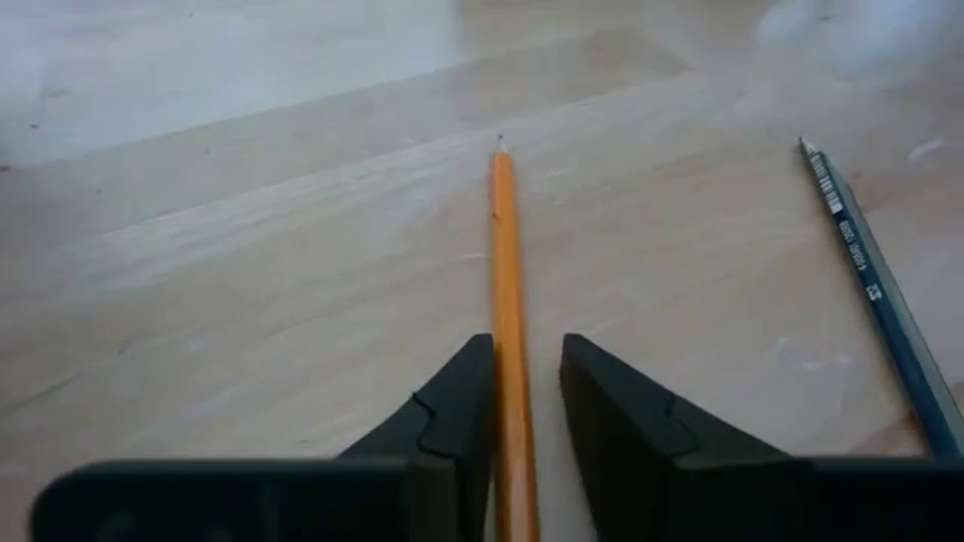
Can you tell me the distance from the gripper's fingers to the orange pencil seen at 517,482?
~3.0 cm
